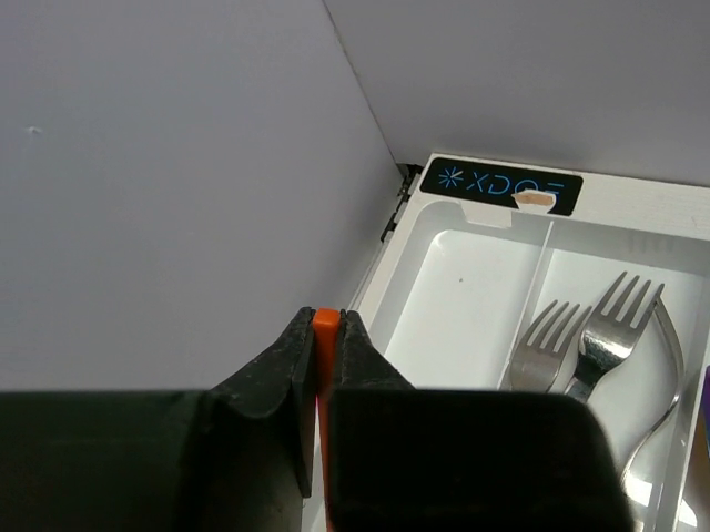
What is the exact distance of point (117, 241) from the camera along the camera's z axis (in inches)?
7.65

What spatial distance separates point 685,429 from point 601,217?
0.427 ft

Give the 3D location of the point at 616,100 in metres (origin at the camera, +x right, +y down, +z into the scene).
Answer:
(0.148, -0.093, 0.236)

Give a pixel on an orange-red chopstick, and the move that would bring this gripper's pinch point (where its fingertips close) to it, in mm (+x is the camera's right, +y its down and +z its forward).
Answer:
(325, 325), offset (-1, -1, -26)

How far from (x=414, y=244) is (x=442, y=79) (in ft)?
0.353

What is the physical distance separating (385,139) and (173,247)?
209 mm

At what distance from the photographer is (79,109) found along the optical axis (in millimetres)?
169

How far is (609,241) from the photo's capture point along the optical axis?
245 millimetres

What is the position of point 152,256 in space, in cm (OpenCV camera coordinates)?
(-9.4, -0.7, 21.1)

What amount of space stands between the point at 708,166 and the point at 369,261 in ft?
0.763

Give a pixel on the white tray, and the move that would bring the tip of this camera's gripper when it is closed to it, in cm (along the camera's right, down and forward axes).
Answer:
(444,238), offset (7.4, -3.9, 15.9)

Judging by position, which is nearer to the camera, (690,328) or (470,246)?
(690,328)

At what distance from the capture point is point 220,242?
24.4 centimetres

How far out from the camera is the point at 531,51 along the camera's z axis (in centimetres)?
23.3

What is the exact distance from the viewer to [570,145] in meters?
0.280

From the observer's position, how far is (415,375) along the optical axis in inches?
10.74

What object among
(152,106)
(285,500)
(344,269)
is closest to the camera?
(285,500)

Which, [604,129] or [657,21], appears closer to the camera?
[657,21]

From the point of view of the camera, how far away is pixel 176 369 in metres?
0.239
